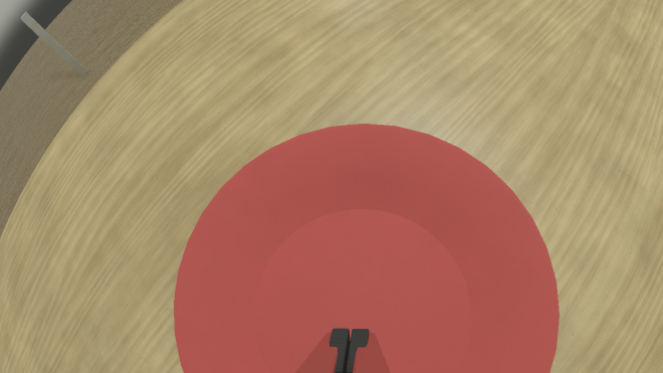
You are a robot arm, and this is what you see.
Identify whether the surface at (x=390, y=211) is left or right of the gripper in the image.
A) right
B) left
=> A
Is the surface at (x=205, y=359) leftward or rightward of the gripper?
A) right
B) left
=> B
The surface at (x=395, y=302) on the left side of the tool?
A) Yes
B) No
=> B
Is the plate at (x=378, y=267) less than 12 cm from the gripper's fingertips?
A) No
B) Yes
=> B
